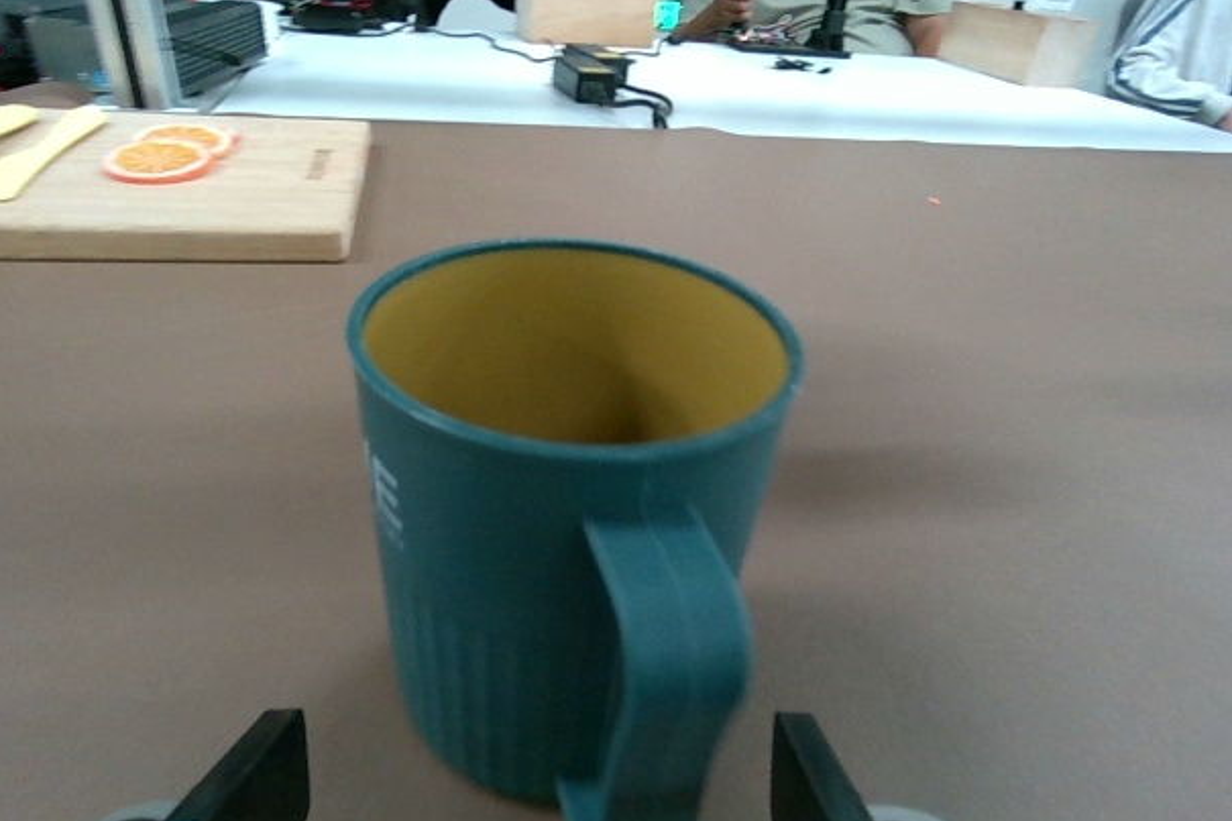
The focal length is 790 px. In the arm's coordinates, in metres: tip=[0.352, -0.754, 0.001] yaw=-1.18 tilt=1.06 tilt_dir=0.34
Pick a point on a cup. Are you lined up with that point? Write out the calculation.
Cup: pixel (544, 491)
Where the gripper would land if it went straight down: (539, 757)
Error right in the picture ≈ -0.002 m
Error up in the picture ≈ -0.006 m (as if seen from straight overhead; perspective puts the point's pixel above the landing spot)
Picture right, in the arm's axes = (cos(yaw), sin(yaw)) = (cos(-1.18), sin(-1.18)) = (0.381, -0.925)
Picture up, in the arm's axes = (-sin(yaw), cos(yaw)) = (0.925, 0.381)
Move = error right × picture right + error up × picture up = -0.002 × (0.381, -0.925) + (-0.006) × (0.925, 0.381) = (-0.006, 0.000) m
Target = tip + move = (0.352, -0.754) + (-0.006, 0.000) = (0.346, -0.754) m
Distance to move = √((-0.006)² + 0.000²) = 0.006 m
Lined up (within 0.02 m)? 0.006 < 0.02, so yes
